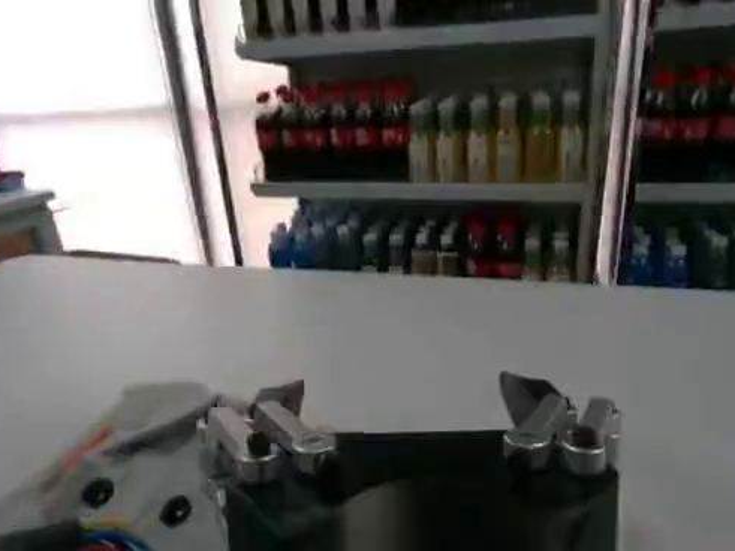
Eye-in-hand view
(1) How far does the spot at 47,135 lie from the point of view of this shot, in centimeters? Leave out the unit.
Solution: 243.4
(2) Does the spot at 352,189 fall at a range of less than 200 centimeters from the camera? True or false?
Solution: True
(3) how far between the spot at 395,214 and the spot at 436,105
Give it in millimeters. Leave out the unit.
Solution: 379
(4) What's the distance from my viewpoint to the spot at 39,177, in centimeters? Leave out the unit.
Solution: 254.7
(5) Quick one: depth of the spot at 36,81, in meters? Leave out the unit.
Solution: 2.336
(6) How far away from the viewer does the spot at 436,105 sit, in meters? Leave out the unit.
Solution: 1.256
